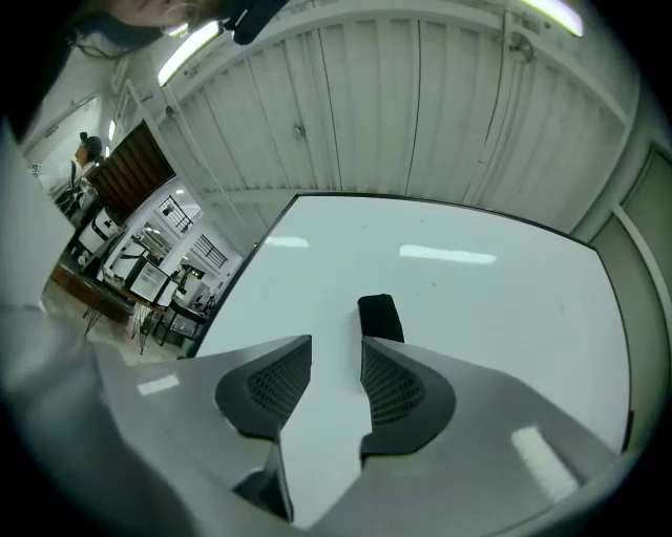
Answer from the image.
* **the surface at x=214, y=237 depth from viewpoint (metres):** 3.412
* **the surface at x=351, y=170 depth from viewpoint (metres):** 1.365
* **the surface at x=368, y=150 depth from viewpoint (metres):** 1.160
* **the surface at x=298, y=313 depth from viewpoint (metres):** 0.252
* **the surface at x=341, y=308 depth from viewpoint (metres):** 0.243
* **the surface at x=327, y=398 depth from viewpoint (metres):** 0.173
